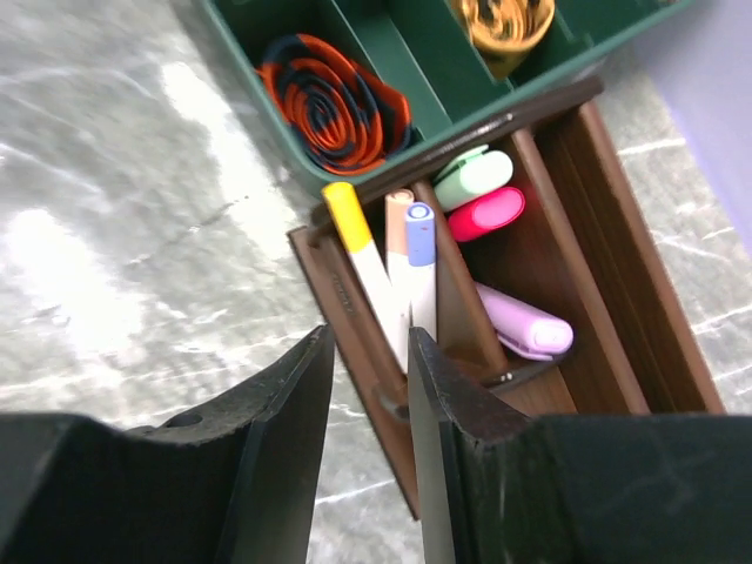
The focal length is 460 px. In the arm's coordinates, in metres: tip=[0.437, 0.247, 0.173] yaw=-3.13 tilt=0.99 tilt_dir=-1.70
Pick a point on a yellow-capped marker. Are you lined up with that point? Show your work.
Yellow-capped marker: pixel (341, 196)
Spot straight below the gripper: (330, 332)
Error right in the picture ≈ -0.004 m
Error up in the picture ≈ 0.059 m
Picture right, in the arm's axes = (cos(yaw), sin(yaw)) = (cos(-3.13), sin(-3.13)) = (-1.000, -0.012)
Picture up, in the arm's axes = (-sin(yaw), cos(yaw)) = (0.012, -1.000)
Move = error right × picture right + error up × picture up = -0.004 × (-1.000, -0.012) + 0.059 × (0.012, -1.000) = (0.005, -0.059) m
New position = tip + move = (0.437, 0.247) + (0.005, -0.059) = (0.442, 0.188) m
Distance to move = √(0.005² + (-0.059)²) = 0.059 m
Lined up (within 0.02 m)? 0.059 ≥ 0.02, so no
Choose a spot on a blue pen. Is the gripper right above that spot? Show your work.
Blue pen: pixel (421, 217)
Spot straight below the gripper: (330, 332)
Error right in the picture ≈ 0.029 m
Error up in the picture ≈ 0.050 m
Picture right, in the arm's axes = (cos(yaw), sin(yaw)) = (cos(-3.13), sin(-3.13)) = (-1.000, -0.012)
Picture up, in the arm's axes = (-sin(yaw), cos(yaw)) = (0.012, -1.000)
Move = error right × picture right + error up × picture up = 0.029 × (-1.000, -0.012) + 0.050 × (0.012, -1.000) = (-0.028, -0.050) m
New position = tip + move = (0.437, 0.247) + (-0.028, -0.050) = (0.409, 0.197) m
Distance to move = √((-0.028)² + (-0.050)²) = 0.057 m
Lined up (within 0.02 m)? 0.057 ≥ 0.02, so no
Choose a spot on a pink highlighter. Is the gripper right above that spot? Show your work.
Pink highlighter: pixel (495, 210)
Spot straight below the gripper: (330, 332)
Error right in the picture ≈ 0.059 m
Error up in the picture ≈ 0.051 m
Picture right, in the arm's axes = (cos(yaw), sin(yaw)) = (cos(-3.13), sin(-3.13)) = (-1.000, -0.012)
Picture up, in the arm's axes = (-sin(yaw), cos(yaw)) = (0.012, -1.000)
Move = error right × picture right + error up × picture up = 0.059 × (-1.000, -0.012) + 0.051 × (0.012, -1.000) = (-0.058, -0.052) m
New position = tip + move = (0.437, 0.247) + (-0.058, -0.052) = (0.379, 0.195) m
Distance to move = √((-0.058)² + (-0.052)²) = 0.078 m
Lined up (within 0.02 m)? 0.078 ≥ 0.02, so no
